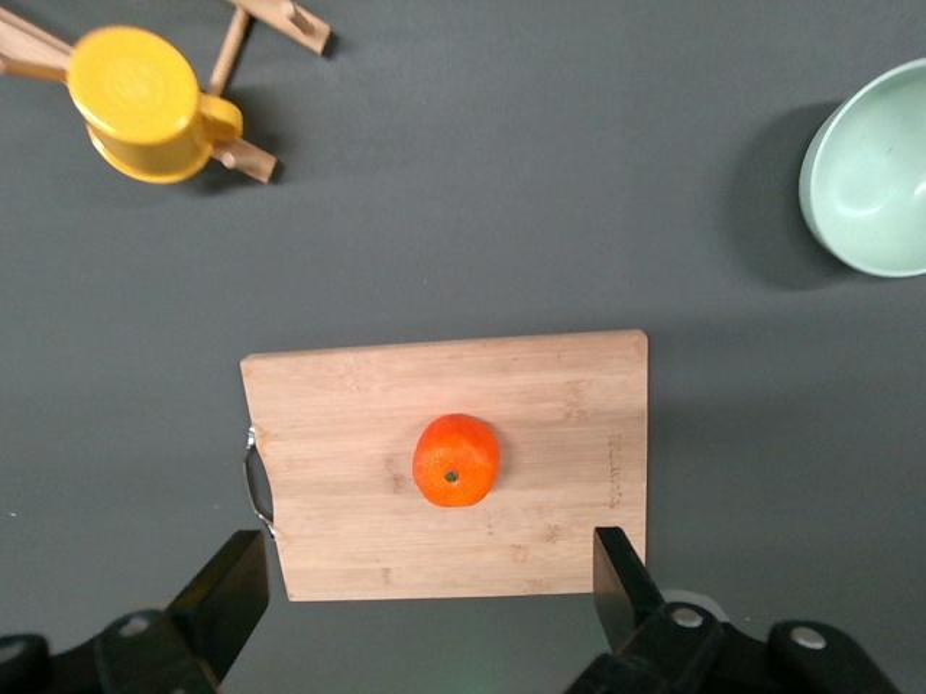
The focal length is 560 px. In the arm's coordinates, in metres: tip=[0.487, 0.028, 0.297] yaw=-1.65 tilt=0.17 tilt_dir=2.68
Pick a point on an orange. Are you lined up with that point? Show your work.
Orange: at (456, 460)
Going straight down, the gripper lands at: (477, 341)
Error right in the picture ≈ -0.014 m
Error up in the picture ≈ -0.077 m
Picture right, in the arm's axes = (cos(yaw), sin(yaw)) = (cos(-1.65), sin(-1.65)) = (-0.079, -0.997)
Picture up, in the arm's axes = (-sin(yaw), cos(yaw)) = (0.997, -0.079)
Move = error right × picture right + error up × picture up = -0.014 × (-0.079, -0.997) + (-0.077) × (0.997, -0.079) = (-0.076, 0.020) m
Goal = tip + move = (0.487, 0.028) + (-0.076, 0.020) = (0.411, 0.048) m
Distance to move = √((-0.076)² + 0.020²) = 0.079 m
Lined up (within 0.02 m)? 0.079 ≥ 0.02, so no
